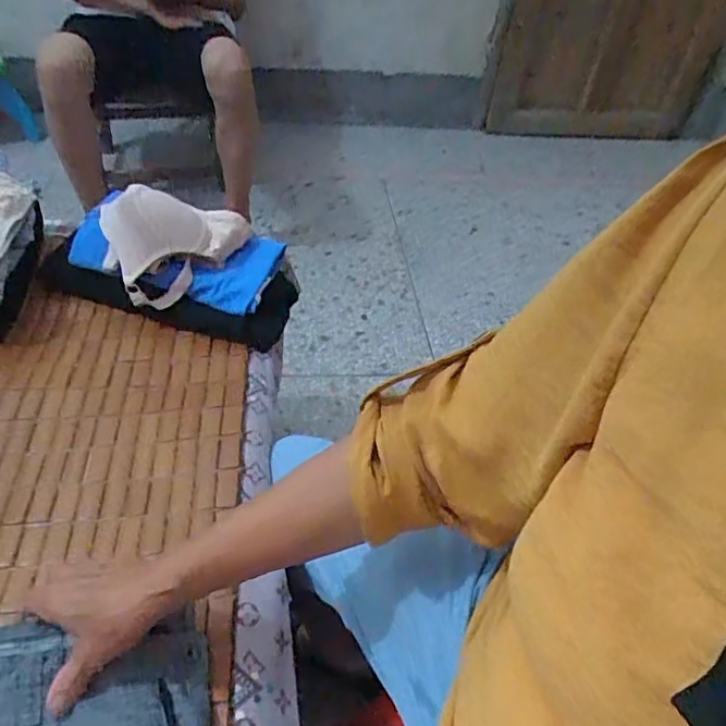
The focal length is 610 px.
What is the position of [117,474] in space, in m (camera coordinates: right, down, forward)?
(-0.242, 0.109, 0.597)

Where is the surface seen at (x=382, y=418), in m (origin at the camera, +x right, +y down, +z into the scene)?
(0.013, 0.037, 0.402)

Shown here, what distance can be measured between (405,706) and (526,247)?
1.591 m

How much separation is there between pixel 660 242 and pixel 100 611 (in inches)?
15.99

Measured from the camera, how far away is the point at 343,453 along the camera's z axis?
1.404 ft

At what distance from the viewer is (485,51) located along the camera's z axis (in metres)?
2.390

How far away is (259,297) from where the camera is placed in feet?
2.442

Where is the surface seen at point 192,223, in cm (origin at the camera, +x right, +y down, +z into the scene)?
(-21.0, -17.1, 74.6)

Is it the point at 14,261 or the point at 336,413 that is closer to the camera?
the point at 14,261

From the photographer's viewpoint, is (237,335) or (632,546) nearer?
(632,546)

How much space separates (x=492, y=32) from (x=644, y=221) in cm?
245.2

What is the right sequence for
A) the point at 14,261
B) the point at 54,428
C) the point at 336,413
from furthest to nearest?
the point at 336,413 > the point at 14,261 > the point at 54,428

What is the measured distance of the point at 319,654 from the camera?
2.660ft

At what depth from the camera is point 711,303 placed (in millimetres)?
209

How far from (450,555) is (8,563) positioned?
0.386m

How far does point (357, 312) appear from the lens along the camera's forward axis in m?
1.512

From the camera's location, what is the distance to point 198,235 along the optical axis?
29.43 inches

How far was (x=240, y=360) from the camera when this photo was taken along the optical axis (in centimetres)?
70.8

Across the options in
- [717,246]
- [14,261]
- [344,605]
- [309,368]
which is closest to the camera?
[717,246]

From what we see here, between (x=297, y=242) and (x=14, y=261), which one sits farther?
(x=297, y=242)

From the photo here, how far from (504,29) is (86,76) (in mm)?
1598

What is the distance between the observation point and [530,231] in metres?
1.936

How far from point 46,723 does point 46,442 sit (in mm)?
278
